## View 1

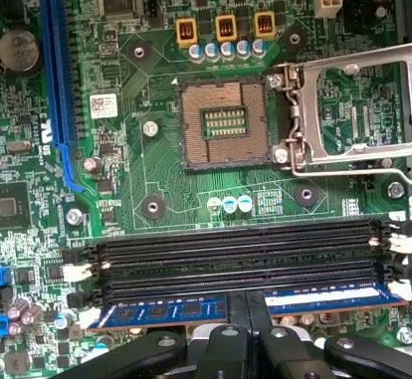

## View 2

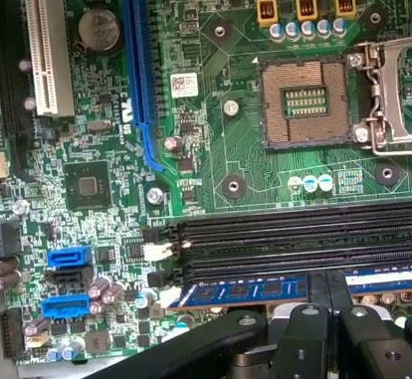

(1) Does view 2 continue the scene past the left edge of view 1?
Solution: yes
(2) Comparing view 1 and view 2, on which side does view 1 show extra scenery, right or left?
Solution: right
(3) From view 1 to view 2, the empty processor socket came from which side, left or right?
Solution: left
